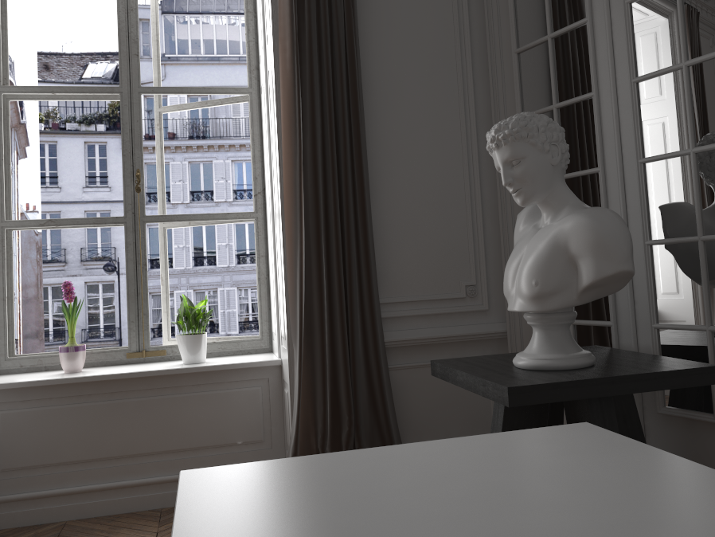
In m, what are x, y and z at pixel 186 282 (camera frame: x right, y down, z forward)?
(-1.63, 0.13, 6.81)

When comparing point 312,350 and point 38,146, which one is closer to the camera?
point 312,350

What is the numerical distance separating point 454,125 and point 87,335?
4.39 metres

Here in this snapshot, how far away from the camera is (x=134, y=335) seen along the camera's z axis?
155 inches

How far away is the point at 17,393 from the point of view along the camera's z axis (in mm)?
3519

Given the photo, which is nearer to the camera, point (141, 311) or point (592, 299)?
point (592, 299)

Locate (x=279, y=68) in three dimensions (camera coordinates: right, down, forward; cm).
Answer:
(-37, -97, 335)

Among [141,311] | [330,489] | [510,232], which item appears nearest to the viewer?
[330,489]

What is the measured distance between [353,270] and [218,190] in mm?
3826

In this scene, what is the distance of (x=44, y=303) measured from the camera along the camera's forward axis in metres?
6.44

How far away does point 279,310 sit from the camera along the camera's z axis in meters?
3.73

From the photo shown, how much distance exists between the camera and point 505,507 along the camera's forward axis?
110 centimetres

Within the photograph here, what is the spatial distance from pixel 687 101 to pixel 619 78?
36cm

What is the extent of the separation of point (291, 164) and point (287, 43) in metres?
0.59

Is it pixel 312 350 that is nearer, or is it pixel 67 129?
pixel 312 350

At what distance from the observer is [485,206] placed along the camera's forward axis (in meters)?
3.68

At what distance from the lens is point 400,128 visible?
3588mm

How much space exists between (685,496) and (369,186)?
2.56 meters

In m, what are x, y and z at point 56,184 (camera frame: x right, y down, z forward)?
(-2.77, -0.77, 6.50)

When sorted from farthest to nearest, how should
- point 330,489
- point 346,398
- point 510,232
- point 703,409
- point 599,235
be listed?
point 510,232 > point 346,398 > point 703,409 > point 599,235 > point 330,489

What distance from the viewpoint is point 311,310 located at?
3.35 meters

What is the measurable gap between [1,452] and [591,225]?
9.66 ft

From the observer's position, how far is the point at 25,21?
642 cm
